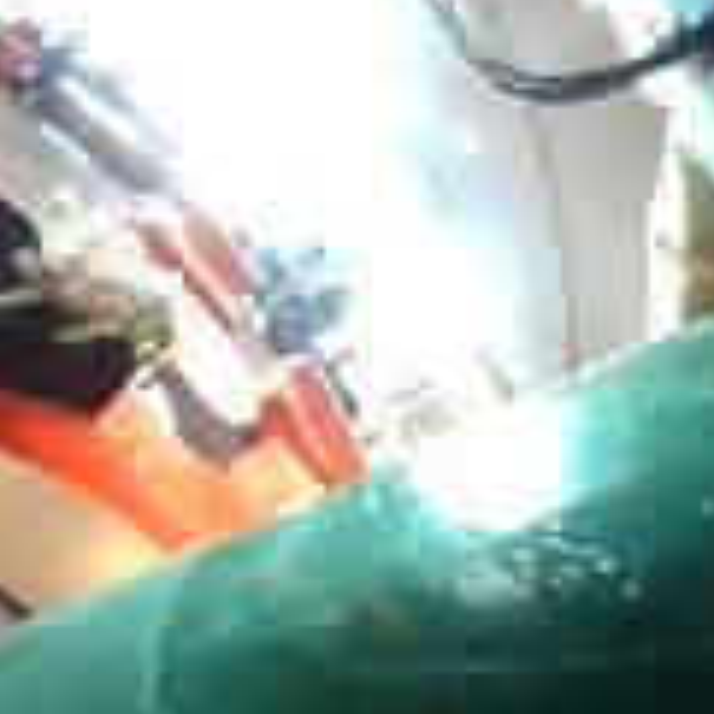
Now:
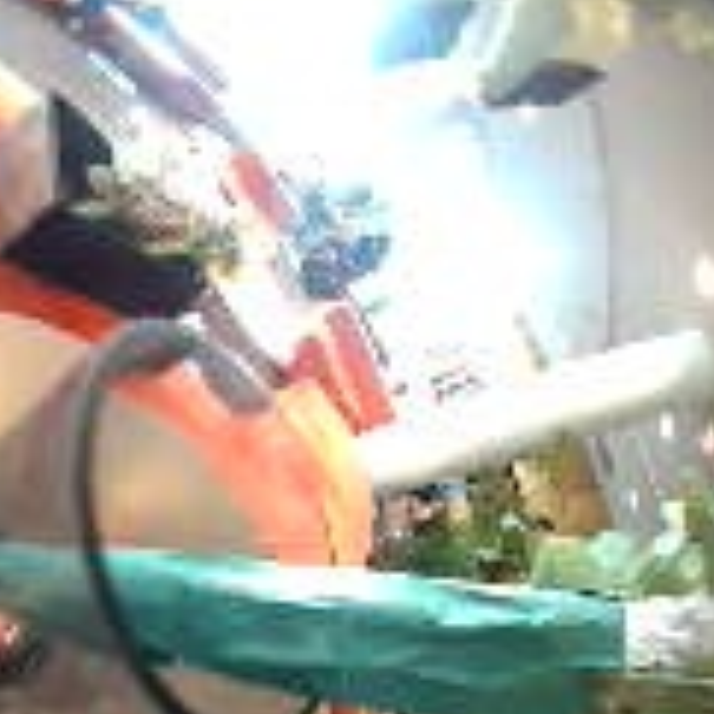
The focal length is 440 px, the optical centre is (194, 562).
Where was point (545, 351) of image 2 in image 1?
[510, 381]
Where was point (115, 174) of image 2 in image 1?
[41, 257]
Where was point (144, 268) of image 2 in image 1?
[61, 357]
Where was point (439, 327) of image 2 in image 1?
[405, 371]
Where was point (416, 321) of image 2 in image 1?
[382, 368]
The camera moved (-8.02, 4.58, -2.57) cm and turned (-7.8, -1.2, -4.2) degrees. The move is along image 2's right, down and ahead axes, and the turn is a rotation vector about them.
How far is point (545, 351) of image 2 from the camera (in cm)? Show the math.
Match in image 1: (510, 381)
Lens distortion: too large to triangulate
Estimated depth ~ 386.0 cm
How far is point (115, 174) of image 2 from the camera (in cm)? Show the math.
Match in image 1: (41, 257)
Lens distortion: too large to triangulate
Estimated depth ~ 66.2 cm
